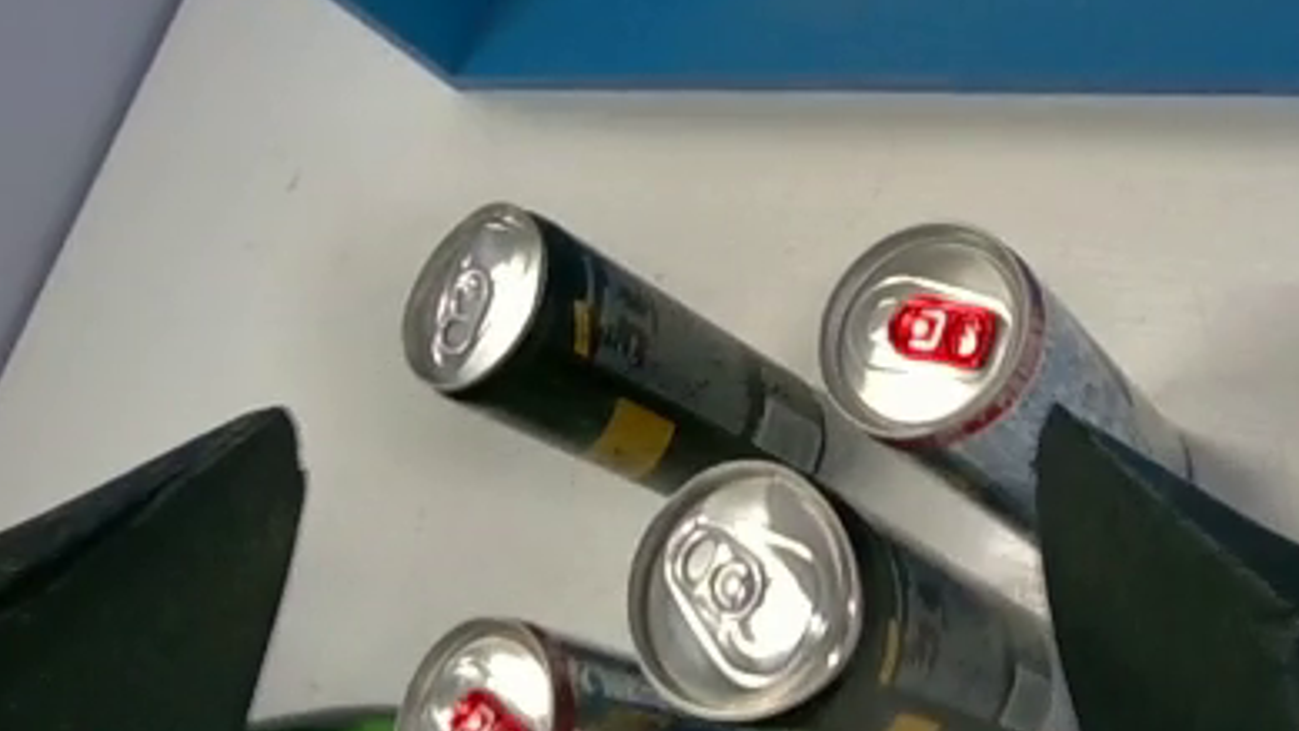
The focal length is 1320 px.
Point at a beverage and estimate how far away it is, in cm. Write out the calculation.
Location: (953, 352)
Edges: (922, 460), (1075, 320)
Span in the image = √((1075 − 922)² + (460 − 320)²) = 207 px
Actual span ≈ 4.6 cm
Depth = focal length × actual span ÷ span in the image = 1320 × 4.6 ÷ 207 = 29.3 cm
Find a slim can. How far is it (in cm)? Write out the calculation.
Location: (783, 612)
Edges: (784, 729), (898, 537)
Span in the image = √((898 − 784)² + (729 − 537)²) = 223 px
Actual span ≈ 4.6 cm
Depth = focal length × actual span ÷ span in the image = 1320 × 4.6 ÷ 223 = 27.2 cm
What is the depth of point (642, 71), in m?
0.568
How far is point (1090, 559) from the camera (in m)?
0.124
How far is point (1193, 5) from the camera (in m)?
0.428
